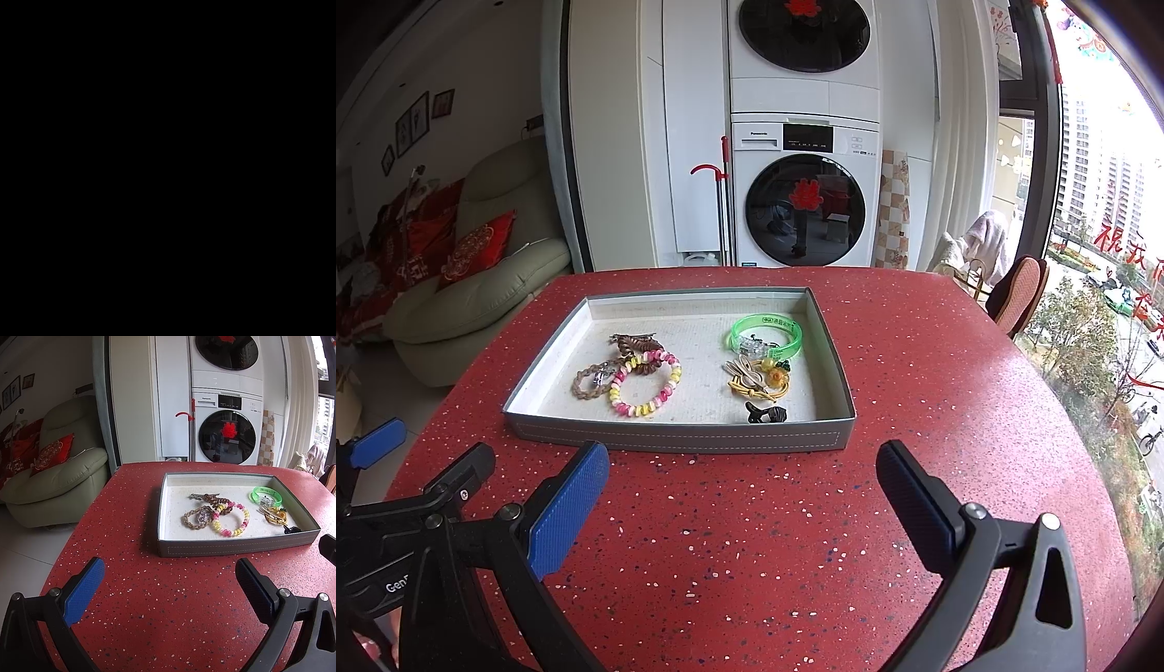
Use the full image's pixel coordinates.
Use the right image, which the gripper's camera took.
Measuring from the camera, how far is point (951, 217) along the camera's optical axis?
92.9 cm

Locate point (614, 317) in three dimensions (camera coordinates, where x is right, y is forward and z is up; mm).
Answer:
(-168, 395, 47)

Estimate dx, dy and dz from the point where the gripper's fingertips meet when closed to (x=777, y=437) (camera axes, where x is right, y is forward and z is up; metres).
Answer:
(0.024, 0.090, -0.024)

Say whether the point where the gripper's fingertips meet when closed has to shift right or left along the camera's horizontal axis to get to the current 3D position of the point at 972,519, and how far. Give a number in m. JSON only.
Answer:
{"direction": "right", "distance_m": 0.056}

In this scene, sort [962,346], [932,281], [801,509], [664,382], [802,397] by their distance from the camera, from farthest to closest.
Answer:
[932,281], [962,346], [664,382], [802,397], [801,509]

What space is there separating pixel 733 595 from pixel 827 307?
350 millimetres

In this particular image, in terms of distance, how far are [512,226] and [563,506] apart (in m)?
1.607

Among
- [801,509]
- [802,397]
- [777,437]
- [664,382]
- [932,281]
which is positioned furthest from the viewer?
[932,281]

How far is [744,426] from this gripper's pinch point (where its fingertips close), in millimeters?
83

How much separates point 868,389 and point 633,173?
0.974m

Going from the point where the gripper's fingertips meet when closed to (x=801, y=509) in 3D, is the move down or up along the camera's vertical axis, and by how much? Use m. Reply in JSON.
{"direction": "down", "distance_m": 0.069}

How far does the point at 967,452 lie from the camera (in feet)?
0.695

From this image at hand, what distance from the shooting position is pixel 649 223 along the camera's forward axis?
3.216 ft

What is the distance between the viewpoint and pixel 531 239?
1.125m

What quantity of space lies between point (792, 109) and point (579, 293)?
1044mm

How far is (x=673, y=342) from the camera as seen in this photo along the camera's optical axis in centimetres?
34.6

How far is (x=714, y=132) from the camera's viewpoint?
40.59 inches

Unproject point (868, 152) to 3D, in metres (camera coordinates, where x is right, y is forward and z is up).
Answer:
(0.502, 1.005, 0.797)

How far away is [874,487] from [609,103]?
115.3cm

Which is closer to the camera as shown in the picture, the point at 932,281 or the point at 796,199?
the point at 932,281

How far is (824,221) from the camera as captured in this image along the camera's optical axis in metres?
1.202

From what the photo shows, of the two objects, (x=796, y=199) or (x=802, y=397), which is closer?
(x=802, y=397)

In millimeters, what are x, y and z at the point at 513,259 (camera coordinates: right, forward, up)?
(-772, 843, 319)

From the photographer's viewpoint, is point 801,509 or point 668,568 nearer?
point 668,568

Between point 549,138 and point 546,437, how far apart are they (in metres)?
1.125

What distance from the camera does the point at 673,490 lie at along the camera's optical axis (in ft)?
0.686

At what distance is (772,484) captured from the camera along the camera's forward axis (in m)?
0.211
